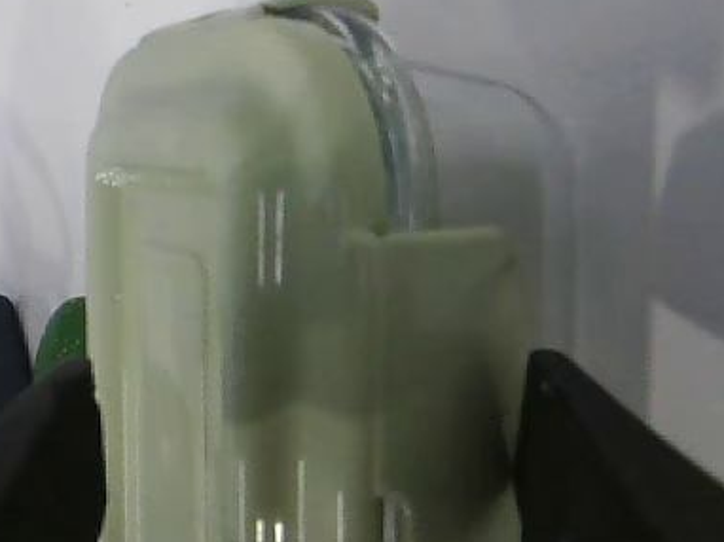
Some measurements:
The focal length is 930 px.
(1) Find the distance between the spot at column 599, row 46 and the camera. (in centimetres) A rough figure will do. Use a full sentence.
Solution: In this image, the depth of the spot at column 599, row 46 is roughly 15cm.
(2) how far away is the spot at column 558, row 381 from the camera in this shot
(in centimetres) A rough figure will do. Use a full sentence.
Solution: Along the camera's viewing axis, the spot at column 558, row 381 is 11cm out.
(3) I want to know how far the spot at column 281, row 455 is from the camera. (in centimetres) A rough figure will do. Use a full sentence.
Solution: The camera sees the spot at column 281, row 455 at a depth of 11cm.
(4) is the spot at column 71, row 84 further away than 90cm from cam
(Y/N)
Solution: N
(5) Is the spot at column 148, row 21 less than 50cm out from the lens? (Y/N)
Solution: Y
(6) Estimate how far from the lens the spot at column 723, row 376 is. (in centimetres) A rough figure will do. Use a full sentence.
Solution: The distance between the lens and the spot at column 723, row 376 is 14cm.
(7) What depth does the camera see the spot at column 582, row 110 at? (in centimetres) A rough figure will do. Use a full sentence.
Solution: The distance between the lens and the spot at column 582, row 110 is 15cm.
